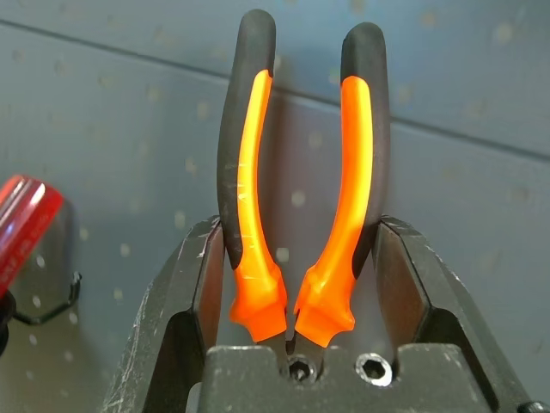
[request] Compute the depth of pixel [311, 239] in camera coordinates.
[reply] Its depth is about 0.142 metres.
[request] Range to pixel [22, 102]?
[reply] 0.172 metres, roughly.
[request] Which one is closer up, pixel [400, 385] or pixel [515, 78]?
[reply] Going with pixel [400, 385].
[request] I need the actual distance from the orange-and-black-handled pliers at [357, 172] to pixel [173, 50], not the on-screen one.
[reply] Around 0.096 metres, point to point.
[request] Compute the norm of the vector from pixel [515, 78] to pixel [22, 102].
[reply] Estimated: 0.218 metres.
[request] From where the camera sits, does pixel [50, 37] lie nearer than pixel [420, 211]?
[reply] no
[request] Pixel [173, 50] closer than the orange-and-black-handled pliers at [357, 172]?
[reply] no
